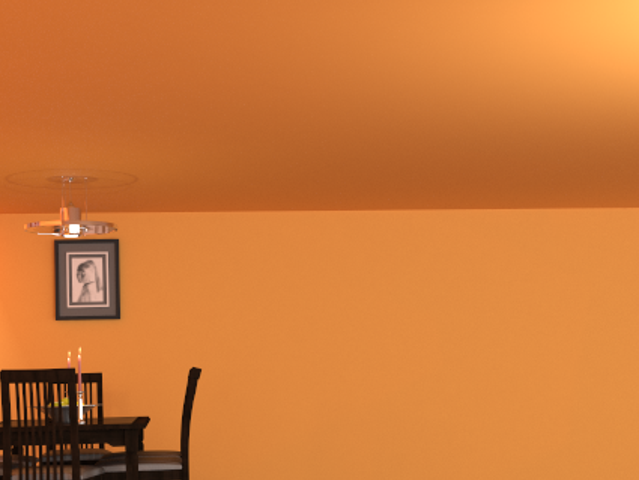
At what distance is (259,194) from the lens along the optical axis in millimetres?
7048

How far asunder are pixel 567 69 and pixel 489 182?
8.09ft

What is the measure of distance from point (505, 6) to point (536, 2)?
83mm

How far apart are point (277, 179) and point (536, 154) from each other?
4.28 feet

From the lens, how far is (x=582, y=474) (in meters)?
7.77

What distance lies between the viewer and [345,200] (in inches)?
290

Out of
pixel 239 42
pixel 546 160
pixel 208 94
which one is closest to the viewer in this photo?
pixel 239 42

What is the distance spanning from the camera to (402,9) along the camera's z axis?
11.9 feet

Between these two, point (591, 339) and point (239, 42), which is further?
point (591, 339)

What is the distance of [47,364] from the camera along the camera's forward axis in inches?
295

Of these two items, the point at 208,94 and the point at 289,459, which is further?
the point at 289,459

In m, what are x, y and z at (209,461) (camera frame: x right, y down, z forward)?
(-0.62, 1.26, 7.53)

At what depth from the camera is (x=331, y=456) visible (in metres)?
7.61

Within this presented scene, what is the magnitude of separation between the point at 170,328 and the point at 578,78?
3.69 meters

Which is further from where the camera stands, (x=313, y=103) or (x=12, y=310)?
(x=12, y=310)

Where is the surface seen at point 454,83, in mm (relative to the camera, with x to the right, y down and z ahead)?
(455, -523, 4517)

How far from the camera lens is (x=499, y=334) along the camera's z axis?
7800mm

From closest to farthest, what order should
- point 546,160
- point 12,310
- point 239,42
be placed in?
point 239,42
point 546,160
point 12,310

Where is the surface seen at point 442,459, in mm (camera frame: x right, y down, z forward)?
(717, 1276, 7682)

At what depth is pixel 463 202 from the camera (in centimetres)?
754

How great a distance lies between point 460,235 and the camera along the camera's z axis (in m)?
7.84

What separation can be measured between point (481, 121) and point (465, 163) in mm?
1003

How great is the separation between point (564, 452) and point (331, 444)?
1.38m
